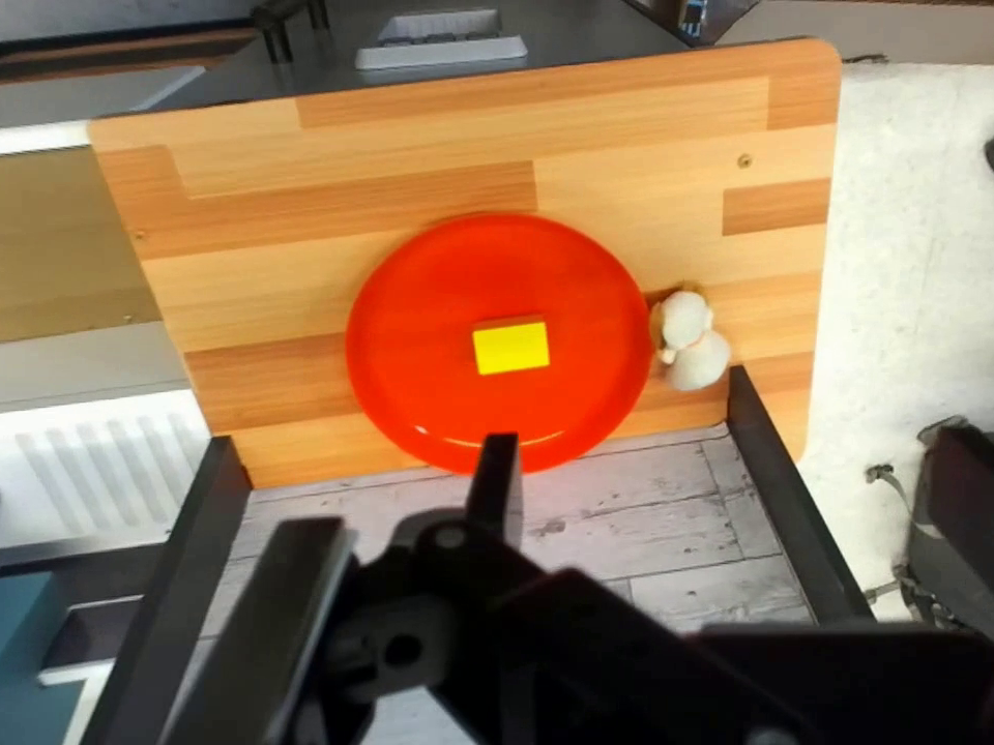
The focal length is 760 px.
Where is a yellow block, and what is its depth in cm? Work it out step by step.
Location: (512, 350)
Edge pixels: (474, 350), (547, 340)
Size in the image = √((547 - 474)² + (350 - 340)²) = 74 px
Physical size ≈ 4.3 cm
Depth = focal length × physical size / size in the image = 760 × 4.3 / 74 = 44.2 cm
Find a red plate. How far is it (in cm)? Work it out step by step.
Location: (493, 267)
Edge pixels: (346, 348), (648, 338)
Size in the image = √((648 - 346)² + (348 - 338)²) = 302 px
Physical size ≈ 18.3 cm
Depth = focal length × physical size / size in the image = 760 × 18.3 / 302 = 46.1 cm
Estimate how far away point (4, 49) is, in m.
0.794
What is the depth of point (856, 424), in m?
1.273
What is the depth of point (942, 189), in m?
1.076
